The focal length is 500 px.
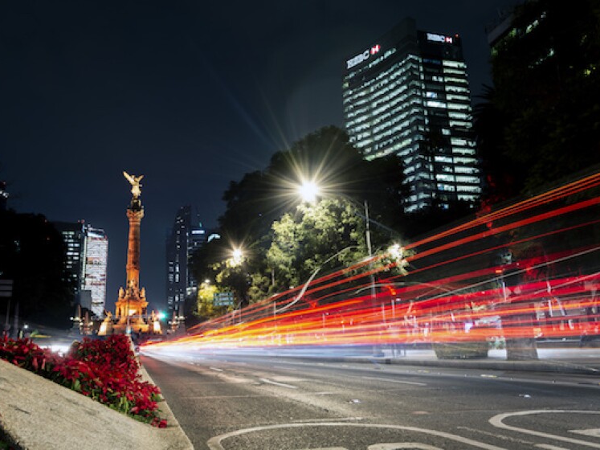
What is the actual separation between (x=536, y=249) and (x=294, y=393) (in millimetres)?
10646

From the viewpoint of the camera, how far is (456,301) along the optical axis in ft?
90.8

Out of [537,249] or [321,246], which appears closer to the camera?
[537,249]

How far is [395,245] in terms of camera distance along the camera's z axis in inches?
980

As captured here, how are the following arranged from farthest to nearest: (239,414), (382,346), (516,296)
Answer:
(382,346) → (516,296) → (239,414)

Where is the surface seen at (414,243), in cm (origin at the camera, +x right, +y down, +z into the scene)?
(647, 103, 2830)

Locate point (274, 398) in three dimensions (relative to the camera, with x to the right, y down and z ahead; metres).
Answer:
(-0.55, 3.73, 10.64)

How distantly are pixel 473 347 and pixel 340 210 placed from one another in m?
10.9

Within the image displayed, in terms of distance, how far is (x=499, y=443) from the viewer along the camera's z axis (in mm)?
5837

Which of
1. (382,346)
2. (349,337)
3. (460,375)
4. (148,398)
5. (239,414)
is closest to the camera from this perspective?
(148,398)

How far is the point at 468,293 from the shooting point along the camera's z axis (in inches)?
1008

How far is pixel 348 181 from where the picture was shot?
31780 mm

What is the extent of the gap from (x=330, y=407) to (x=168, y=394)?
200 inches

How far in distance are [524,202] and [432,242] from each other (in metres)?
15.7

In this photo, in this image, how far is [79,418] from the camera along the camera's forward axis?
15.0 feet

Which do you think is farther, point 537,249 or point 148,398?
point 537,249

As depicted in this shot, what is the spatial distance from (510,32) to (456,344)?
44.6ft

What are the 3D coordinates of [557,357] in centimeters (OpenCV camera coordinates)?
(1056, 544, 2051)

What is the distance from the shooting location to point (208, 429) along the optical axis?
24.4 ft

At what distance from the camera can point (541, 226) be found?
1504 centimetres

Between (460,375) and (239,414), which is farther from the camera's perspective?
(460,375)

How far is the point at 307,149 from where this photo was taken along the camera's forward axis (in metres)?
33.8

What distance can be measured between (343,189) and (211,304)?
31965 millimetres
